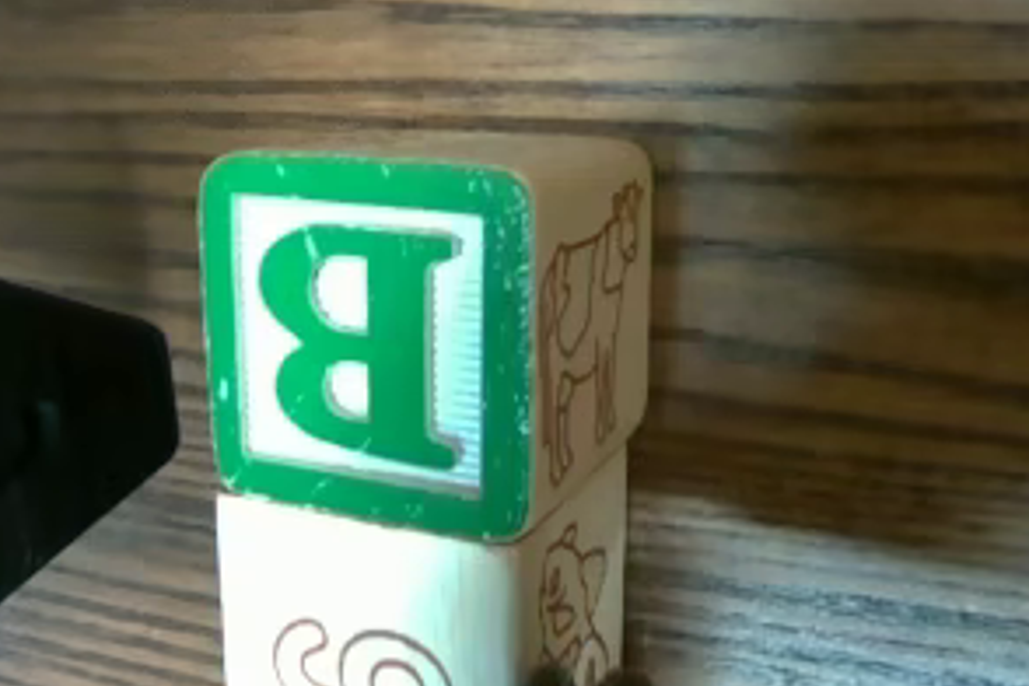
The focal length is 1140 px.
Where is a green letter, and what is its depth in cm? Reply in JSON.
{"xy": [400, 253], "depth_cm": 8.7}
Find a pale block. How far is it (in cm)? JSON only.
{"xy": [393, 621], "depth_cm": 9.4}
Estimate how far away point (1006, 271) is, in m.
0.101
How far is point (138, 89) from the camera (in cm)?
12.9
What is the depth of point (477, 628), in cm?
9.2
